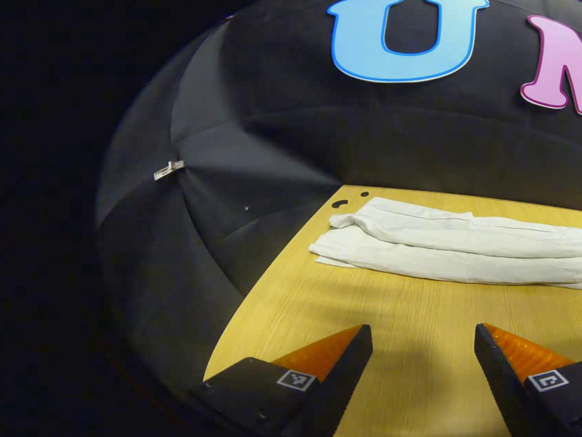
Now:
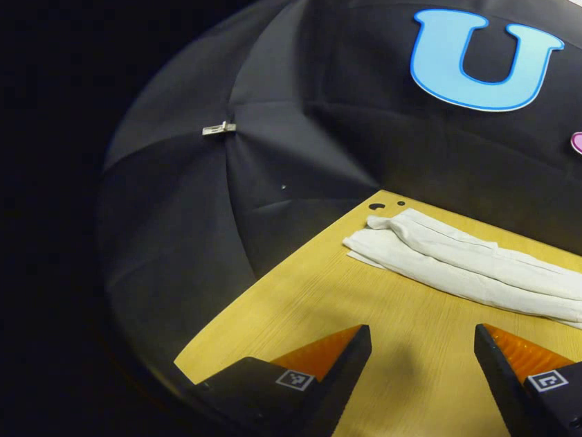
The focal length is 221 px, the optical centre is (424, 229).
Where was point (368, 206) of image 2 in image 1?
[331, 205]
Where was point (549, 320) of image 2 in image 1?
[543, 286]
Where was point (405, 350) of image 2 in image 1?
[392, 346]
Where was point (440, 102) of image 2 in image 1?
[372, 84]
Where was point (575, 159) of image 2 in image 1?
[530, 110]
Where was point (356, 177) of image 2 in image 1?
[313, 179]
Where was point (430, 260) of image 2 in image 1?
[400, 248]
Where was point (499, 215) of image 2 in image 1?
[467, 185]
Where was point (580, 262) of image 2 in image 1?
[566, 214]
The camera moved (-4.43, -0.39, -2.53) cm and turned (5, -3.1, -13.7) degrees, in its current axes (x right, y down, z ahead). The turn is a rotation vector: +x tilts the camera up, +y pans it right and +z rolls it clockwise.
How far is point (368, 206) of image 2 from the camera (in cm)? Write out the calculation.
Match in image 1: (331, 205)
Lens distortion: too large to triangulate
Depth by eye ≈ 58.1 cm
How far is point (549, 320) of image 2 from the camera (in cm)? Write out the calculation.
Match in image 1: (543, 286)
Lens distortion: too large to triangulate
Depth by eye ≈ 34.8 cm
